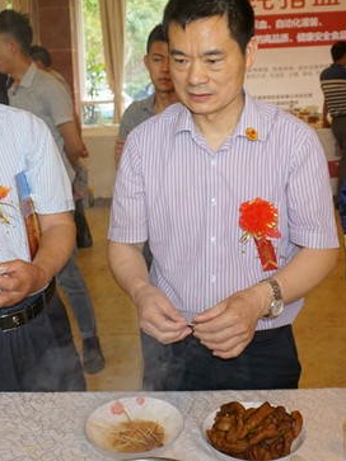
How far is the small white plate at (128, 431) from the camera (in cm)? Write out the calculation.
Edges: (84, 432), (183, 419)
Real size ~ 21.6 cm
Size in pixels = sqrt((183 - 84)**2 + (432 - 419)**2) = 100 px
Focal length ~ 560 px
Depth = focal length * real size / size in pixels = 560 * 21.6 / 100 = 121.0 cm
